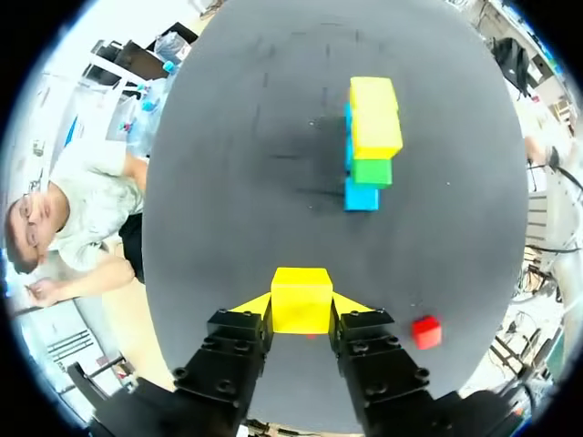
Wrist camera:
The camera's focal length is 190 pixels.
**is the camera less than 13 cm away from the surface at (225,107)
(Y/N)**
N.

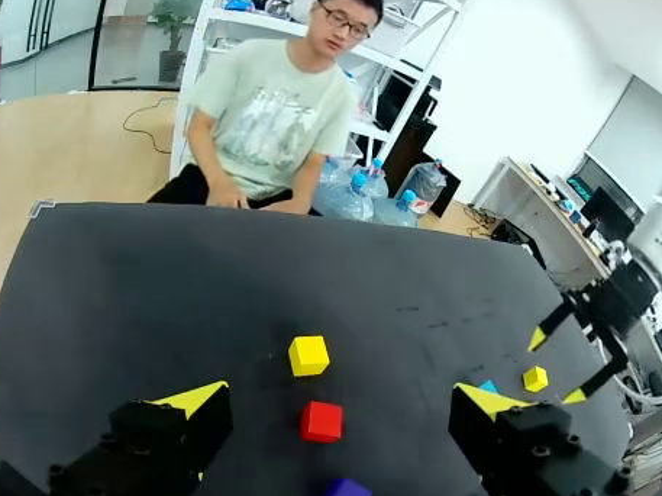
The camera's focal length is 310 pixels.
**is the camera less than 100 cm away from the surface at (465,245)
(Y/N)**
Y.

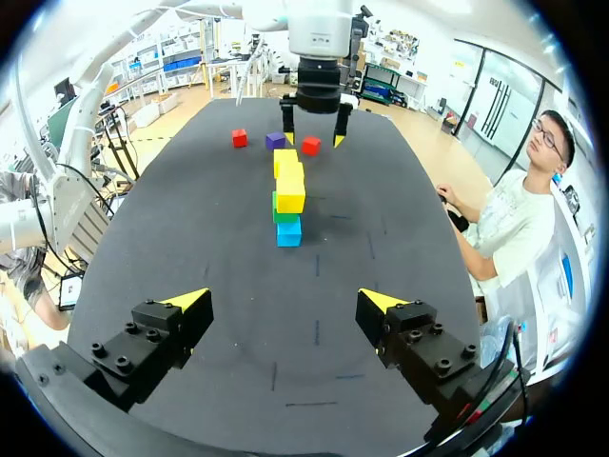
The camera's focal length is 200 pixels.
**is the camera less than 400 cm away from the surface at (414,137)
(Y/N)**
Y.

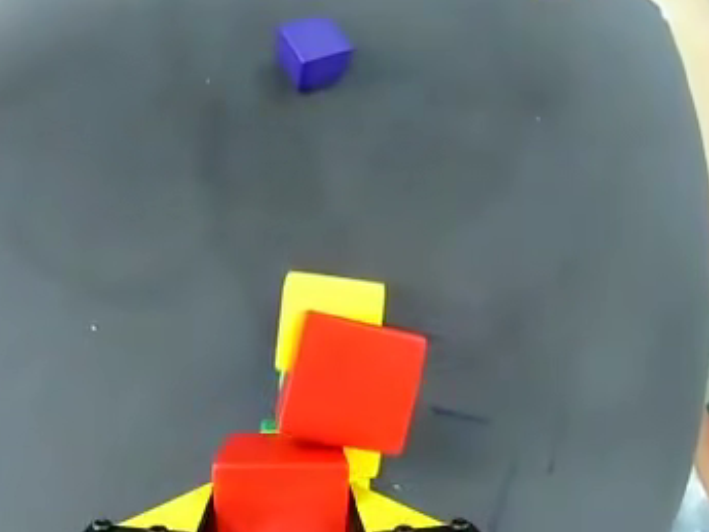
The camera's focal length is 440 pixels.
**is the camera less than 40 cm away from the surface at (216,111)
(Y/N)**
Y.

